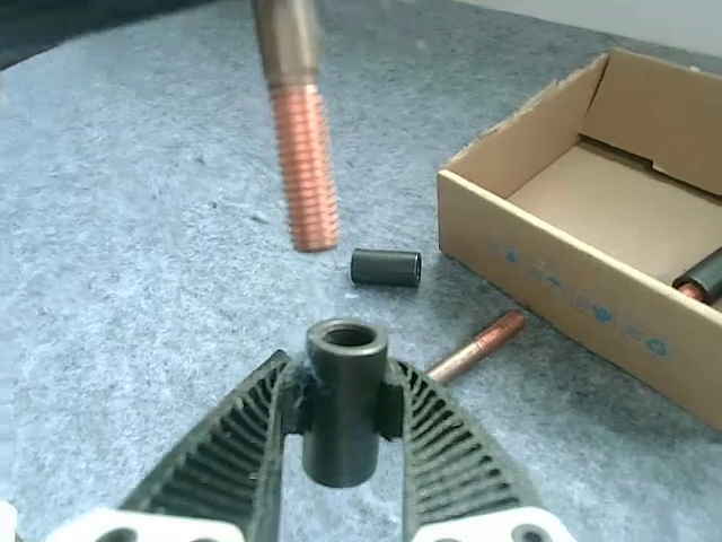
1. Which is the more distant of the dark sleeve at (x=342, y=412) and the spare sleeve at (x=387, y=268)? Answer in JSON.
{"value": "spare sleeve"}
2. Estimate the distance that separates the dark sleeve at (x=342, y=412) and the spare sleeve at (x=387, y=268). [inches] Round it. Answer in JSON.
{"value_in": 6}
